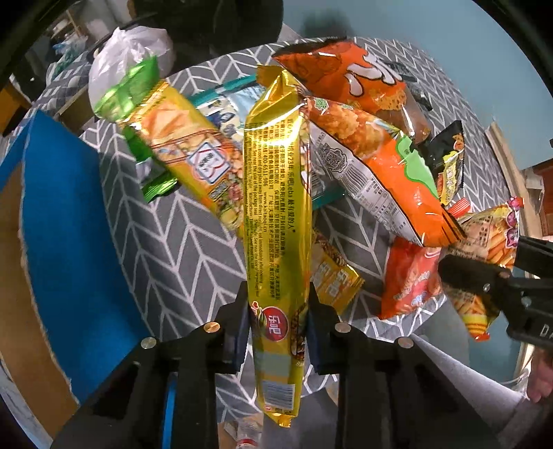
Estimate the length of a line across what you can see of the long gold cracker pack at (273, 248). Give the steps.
Real span ≈ 2.7 cm
Endpoints: (245, 249), (310, 248)
Span in pixels = √((310 - 245)² + (249 - 248)²) = 65 px
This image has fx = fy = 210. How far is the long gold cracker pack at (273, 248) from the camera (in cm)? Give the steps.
Depth = focal length · real span / span in pixels = 210 · 2.7 / 65 = 8.7 cm
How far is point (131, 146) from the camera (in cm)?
13.4
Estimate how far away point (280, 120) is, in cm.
7.6
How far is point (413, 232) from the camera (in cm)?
10.9
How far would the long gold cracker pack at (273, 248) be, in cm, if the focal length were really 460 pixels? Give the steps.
Depth = focal length · real span / span in pixels = 460 · 2.7 / 65 = 19.1 cm
